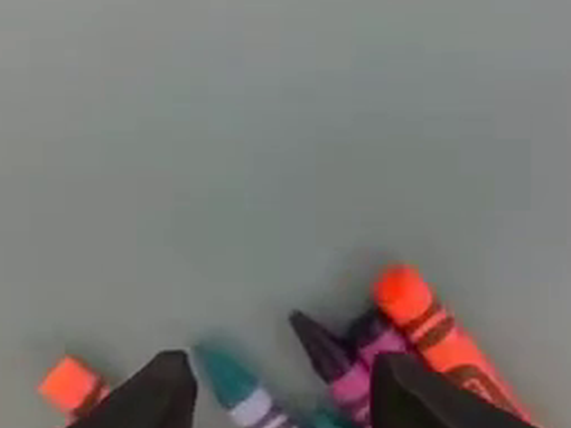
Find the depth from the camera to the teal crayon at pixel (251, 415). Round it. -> The depth is 0.13 meters.
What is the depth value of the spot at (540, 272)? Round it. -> 0.13 meters, roughly.
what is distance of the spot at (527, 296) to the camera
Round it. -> Somewhere near 0.13 meters.
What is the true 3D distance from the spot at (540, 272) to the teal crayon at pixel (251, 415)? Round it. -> roughly 0.06 meters
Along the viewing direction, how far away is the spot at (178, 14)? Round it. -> The depth is 0.11 meters.
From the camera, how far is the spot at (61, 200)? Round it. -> The camera is 0.12 meters from the spot at (61, 200).
